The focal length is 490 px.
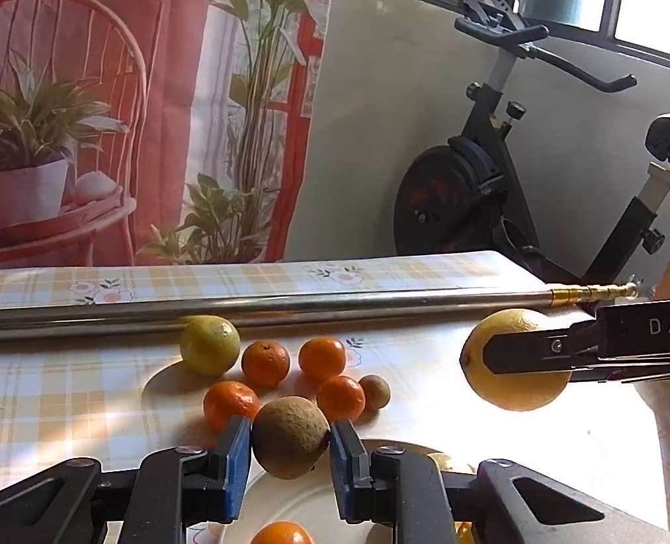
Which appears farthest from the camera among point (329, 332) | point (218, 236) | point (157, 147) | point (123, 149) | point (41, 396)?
point (218, 236)

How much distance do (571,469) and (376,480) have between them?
326mm

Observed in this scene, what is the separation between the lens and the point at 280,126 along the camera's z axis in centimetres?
104.7

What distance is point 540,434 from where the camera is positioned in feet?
1.260

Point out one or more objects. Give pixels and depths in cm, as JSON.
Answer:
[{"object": "green-yellow lemon", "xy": [209, 345], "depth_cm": 35.9}, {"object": "small brown fruit", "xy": [374, 393], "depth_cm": 36.9}, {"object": "printed curtain", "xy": [32, 63], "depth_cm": 52.0}, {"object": "long metal pole", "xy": [165, 314], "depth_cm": 39.9}, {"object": "exercise bike", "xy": [515, 195], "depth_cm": 123.6}, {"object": "round brown fruit", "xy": [290, 437], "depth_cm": 13.1}]

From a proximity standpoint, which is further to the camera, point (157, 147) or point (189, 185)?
point (189, 185)

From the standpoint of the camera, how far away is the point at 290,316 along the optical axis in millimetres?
452

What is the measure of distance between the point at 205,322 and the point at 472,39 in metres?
1.610

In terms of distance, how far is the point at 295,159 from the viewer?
45.35 inches

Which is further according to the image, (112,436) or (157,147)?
(157,147)

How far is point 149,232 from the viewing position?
33.62 inches

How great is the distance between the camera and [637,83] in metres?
1.090

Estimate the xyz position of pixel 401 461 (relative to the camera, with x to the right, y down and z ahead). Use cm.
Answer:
(1.5, 4.0, 9.9)

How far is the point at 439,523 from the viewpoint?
0.073 meters

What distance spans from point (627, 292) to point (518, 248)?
29.0cm

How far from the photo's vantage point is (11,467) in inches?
9.53

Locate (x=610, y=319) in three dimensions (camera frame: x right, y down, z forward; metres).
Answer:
(0.102, 0.015, 0.162)

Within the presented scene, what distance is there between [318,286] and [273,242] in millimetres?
690
